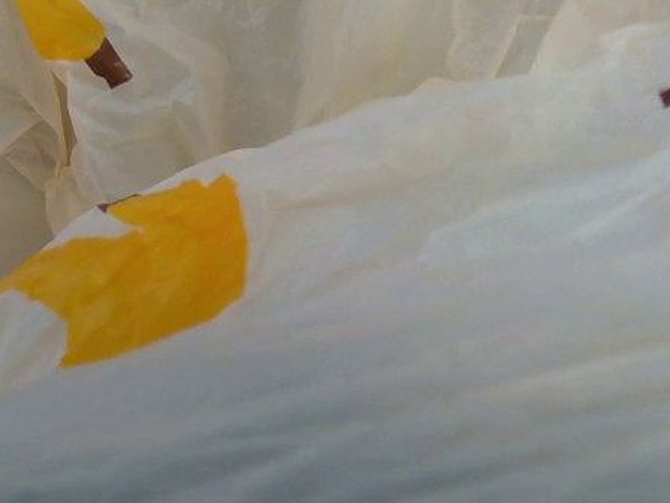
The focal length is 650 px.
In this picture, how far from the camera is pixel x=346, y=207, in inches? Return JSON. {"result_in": 3}
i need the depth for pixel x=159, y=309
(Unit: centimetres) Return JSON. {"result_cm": 8}
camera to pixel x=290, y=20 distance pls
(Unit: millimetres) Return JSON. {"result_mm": 131}
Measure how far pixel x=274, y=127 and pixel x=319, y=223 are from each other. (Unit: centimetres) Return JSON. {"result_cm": 6}
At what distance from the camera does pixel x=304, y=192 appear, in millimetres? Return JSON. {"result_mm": 84}
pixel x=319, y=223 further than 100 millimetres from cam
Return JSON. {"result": false}
